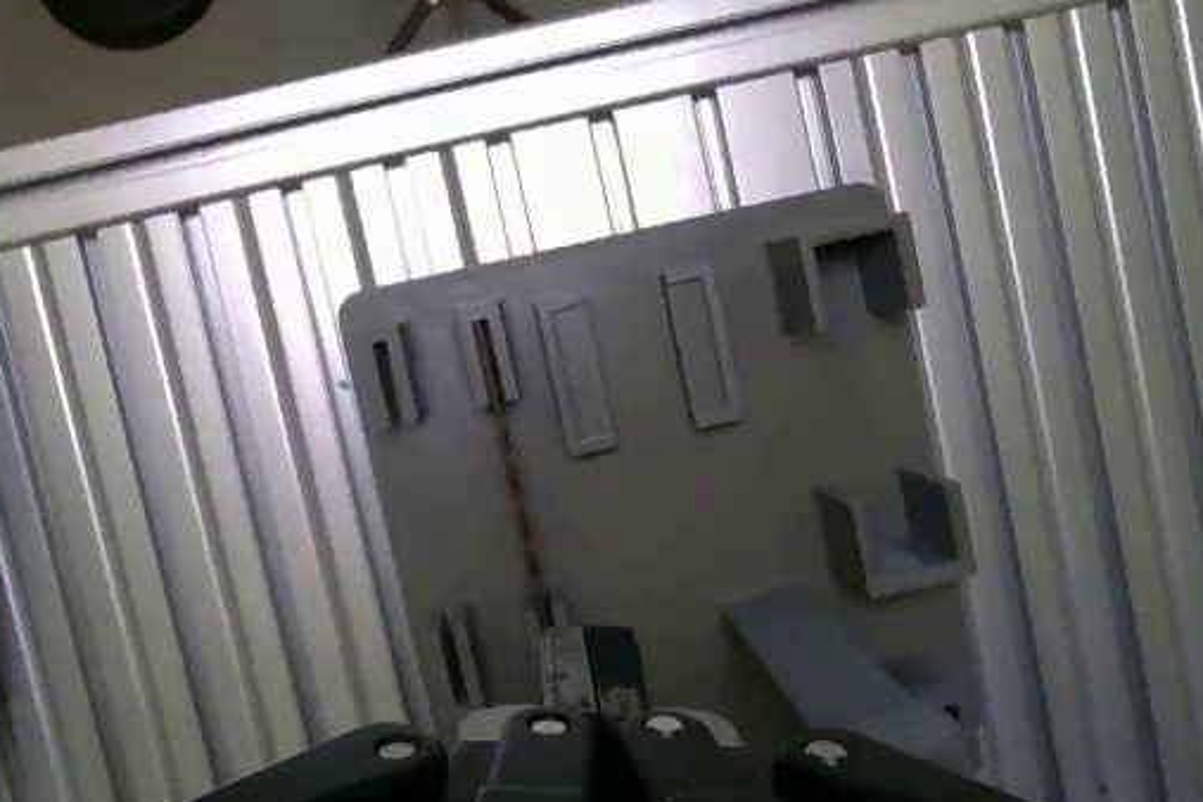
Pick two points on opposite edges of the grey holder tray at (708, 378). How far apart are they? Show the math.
Physical size ≈ 20.3 cm
Edges: (399, 571), (933, 469)
Apparent size = √((933 − 399)² + (571 − 469)²) = 544 px
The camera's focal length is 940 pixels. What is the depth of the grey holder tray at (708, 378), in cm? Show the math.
Distance = focal length × physical size / apparent size = 940 × 20.3 / 544 = 35.1 cm
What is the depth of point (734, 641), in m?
0.355
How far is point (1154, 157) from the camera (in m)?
0.350
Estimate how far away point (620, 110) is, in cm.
35.0
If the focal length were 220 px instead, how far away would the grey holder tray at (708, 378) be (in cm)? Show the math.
Distance = focal length × physical size / apparent size = 220 × 20.3 / 544 = 8.2 cm
